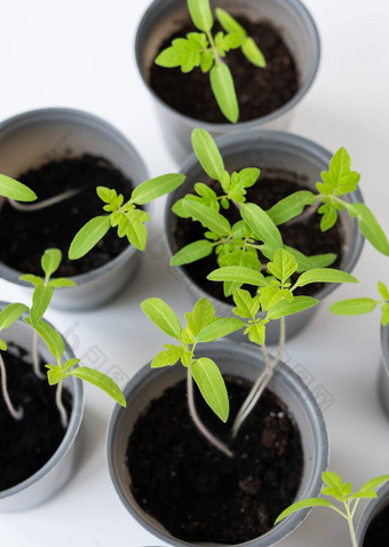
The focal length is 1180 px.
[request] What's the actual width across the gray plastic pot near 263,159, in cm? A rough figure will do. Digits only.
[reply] 9
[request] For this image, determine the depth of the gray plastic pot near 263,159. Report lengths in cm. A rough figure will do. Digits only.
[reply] 52
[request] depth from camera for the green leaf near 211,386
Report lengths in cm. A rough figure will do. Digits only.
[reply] 41
